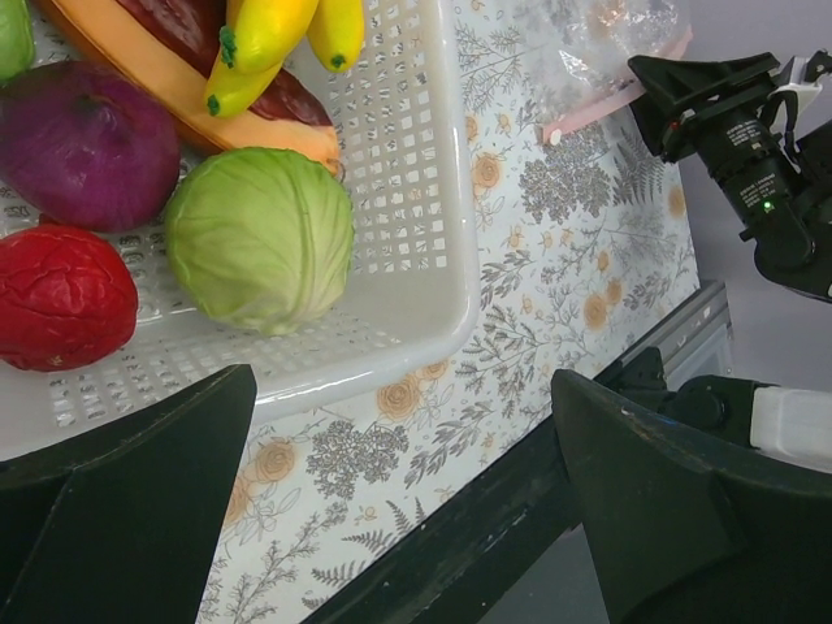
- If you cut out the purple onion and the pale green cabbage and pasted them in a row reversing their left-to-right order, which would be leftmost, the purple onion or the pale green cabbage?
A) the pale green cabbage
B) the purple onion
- A) the pale green cabbage
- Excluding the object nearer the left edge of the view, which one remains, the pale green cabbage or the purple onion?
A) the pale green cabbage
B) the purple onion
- A) the pale green cabbage
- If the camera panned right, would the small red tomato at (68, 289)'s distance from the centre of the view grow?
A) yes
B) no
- A) yes
